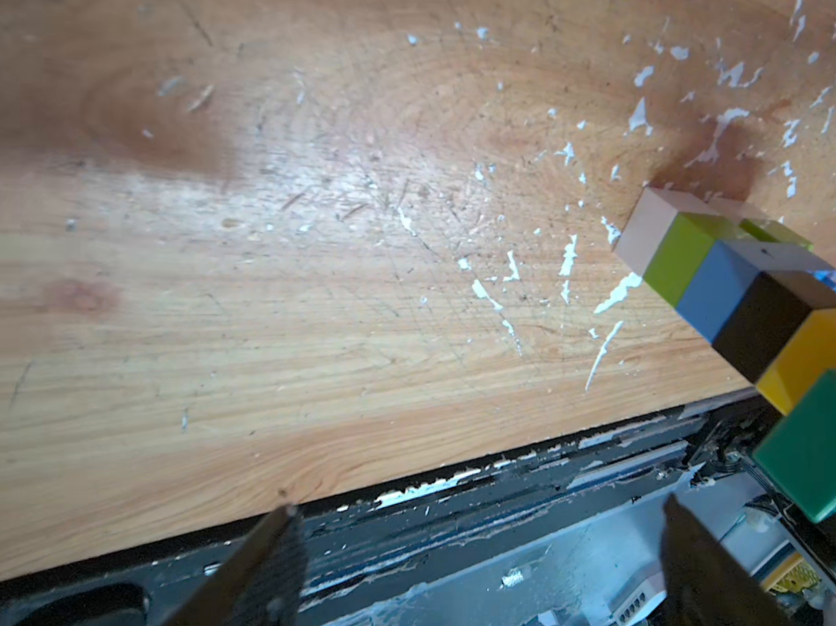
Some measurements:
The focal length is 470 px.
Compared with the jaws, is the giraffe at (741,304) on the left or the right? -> Right
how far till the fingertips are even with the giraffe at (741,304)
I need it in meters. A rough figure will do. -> Approximately 0.07 meters
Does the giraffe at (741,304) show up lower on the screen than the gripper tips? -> No
